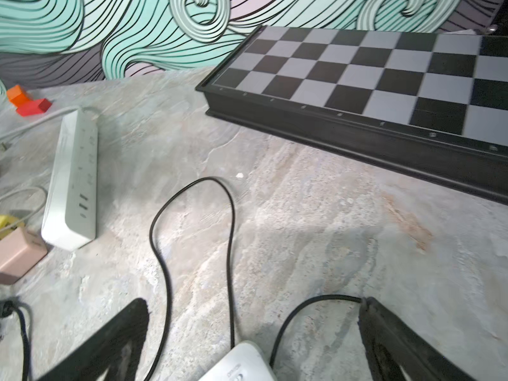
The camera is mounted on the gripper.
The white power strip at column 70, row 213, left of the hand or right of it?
Left.
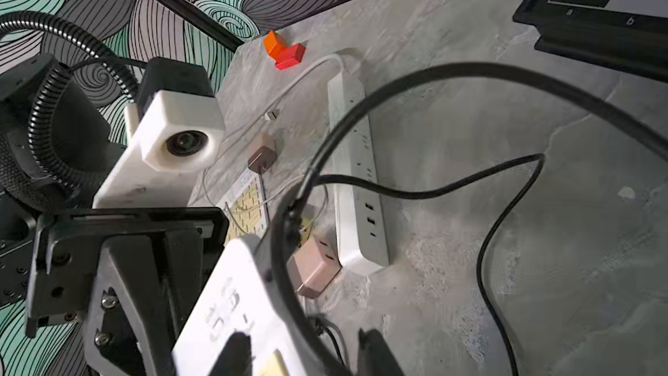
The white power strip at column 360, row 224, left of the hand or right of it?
Right.
